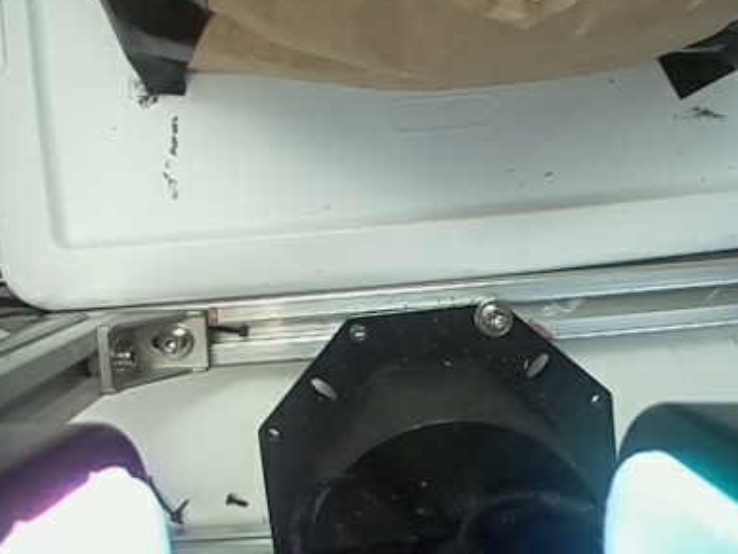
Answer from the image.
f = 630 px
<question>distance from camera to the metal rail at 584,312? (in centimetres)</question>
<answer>The depth is 27 centimetres.</answer>
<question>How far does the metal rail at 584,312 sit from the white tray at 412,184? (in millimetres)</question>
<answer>Close to 91 millimetres.</answer>
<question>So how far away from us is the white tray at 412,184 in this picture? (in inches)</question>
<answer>I'd say 11 inches.</answer>
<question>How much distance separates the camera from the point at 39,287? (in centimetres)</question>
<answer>28 centimetres.</answer>
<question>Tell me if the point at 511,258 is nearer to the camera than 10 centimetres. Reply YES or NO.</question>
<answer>NO</answer>
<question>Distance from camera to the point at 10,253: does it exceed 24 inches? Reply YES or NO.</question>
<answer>NO</answer>
